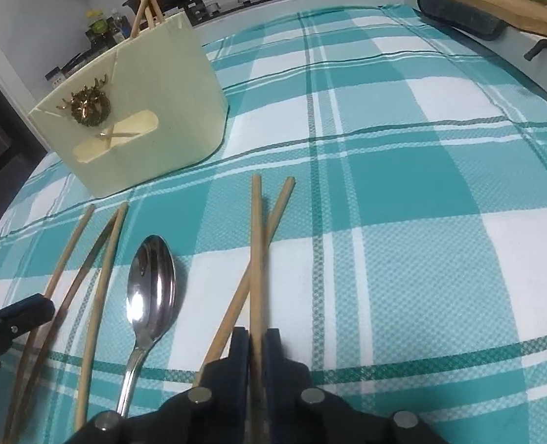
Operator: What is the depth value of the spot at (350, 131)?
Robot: 0.223 m
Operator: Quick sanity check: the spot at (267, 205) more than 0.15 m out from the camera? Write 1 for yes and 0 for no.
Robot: 1
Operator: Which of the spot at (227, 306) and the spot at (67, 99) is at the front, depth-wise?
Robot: The spot at (227, 306)
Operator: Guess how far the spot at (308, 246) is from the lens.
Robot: 0.164 m
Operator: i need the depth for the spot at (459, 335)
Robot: 0.107 m
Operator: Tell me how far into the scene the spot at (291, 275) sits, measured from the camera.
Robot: 0.155 m
